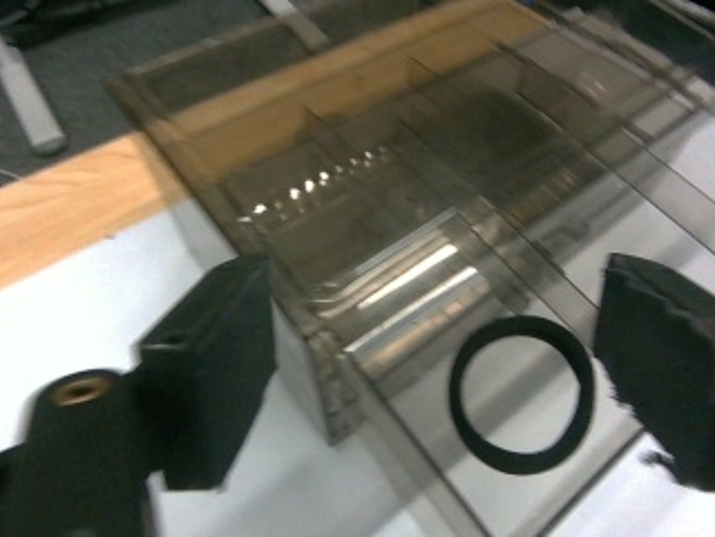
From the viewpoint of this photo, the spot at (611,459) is eleven centimetres away.
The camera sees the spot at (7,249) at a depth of twenty-nine centimetres.
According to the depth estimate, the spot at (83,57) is one hundred forty centimetres from the camera.
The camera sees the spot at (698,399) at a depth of seven centimetres.
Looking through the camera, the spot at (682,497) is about nineteen centimetres away.
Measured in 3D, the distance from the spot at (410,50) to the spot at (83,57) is one hundred forty-six centimetres.
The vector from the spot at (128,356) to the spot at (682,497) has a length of twenty-five centimetres.
